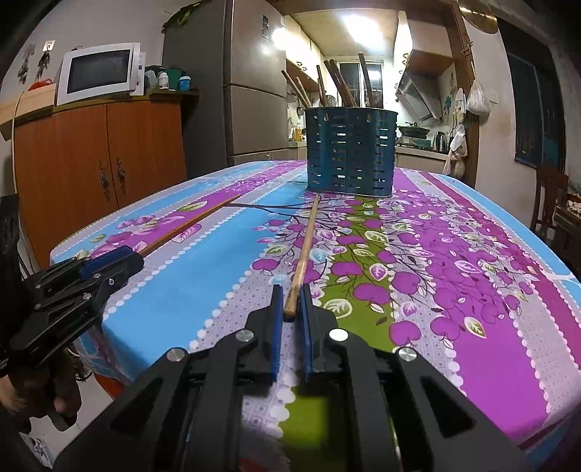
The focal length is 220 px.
For pixel <346, 114> and pixel <382, 68>, which is farther from the camera? Tell me briefly.
Answer:
Probably pixel <382, 68>.
Okay, how far behind pixel <309, 366> does pixel <316, 84> sit? Report lengths in mm. Answer in a sentence.
Answer:
Pixel <316, 84> is 2492 mm farther back.
Camera-wise, pixel <215, 320> or pixel <284, 228>, which is closer? Answer in a sentence.
Answer:
Pixel <215, 320> is closest.
I'd like the distance from the camera to pixel <252, 251>. Report lengths in mm. Tell me briefly.
Answer:
Approximately 191 mm.
How far apart, point to point, are pixel <346, 114> and pixel <316, 84>? Report lengths in mm. Answer in a sentence.
Answer:
I'd say 3035 mm.
